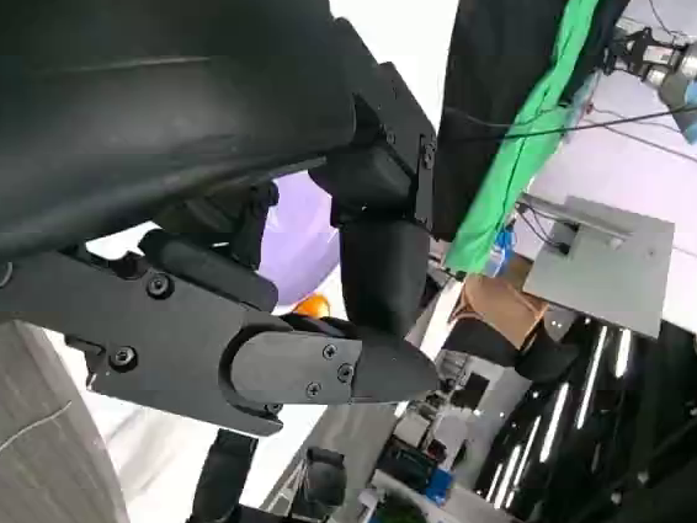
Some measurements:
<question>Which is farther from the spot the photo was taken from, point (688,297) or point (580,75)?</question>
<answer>Point (688,297).</answer>
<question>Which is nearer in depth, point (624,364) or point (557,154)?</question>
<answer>Point (557,154).</answer>
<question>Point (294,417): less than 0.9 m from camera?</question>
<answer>Yes.</answer>
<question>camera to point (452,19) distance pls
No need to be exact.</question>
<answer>Around 0.5 m.</answer>
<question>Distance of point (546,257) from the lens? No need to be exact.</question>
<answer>Around 1.4 m.</answer>
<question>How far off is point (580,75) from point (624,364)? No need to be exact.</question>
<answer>Around 4.1 m.</answer>
